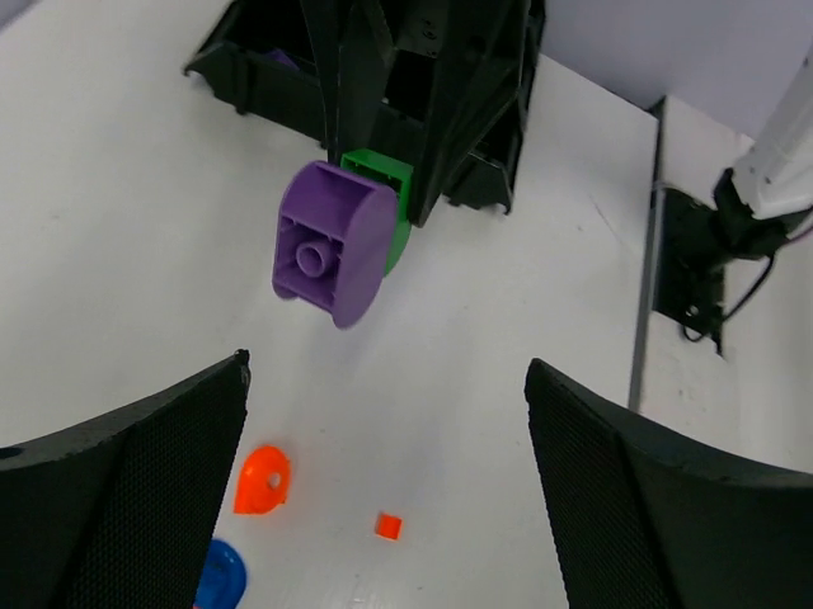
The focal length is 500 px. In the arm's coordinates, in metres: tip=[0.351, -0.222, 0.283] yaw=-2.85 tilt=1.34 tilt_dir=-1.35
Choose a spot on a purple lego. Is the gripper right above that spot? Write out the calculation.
Purple lego: pixel (337, 215)
Where the gripper would land: (300, 474)
Gap right in the image ≈ -0.017 m (measured in the arm's xy plane; from this camera angle, the point appears right of the landing spot)
Gap up in the image ≈ 0.058 m
Image right, in the arm's axes = (cos(yaw), sin(yaw)) = (cos(-2.85), sin(-2.85)) = (-0.958, -0.287)
Image up, in the arm's axes = (-sin(yaw), cos(yaw)) = (0.287, -0.958)
Move = gap right × image right + gap up × image up = -0.017 × (-0.958, -0.287) + 0.058 × (0.287, -0.958) = (0.033, -0.051) m
Target = tip + move = (0.351, -0.222) + (0.033, -0.051) = (0.384, -0.273) m
Distance to move = √(0.033² + (-0.051)²) = 0.061 m
Lined up (within 0.02 m)? 0.061 ≥ 0.02, so no
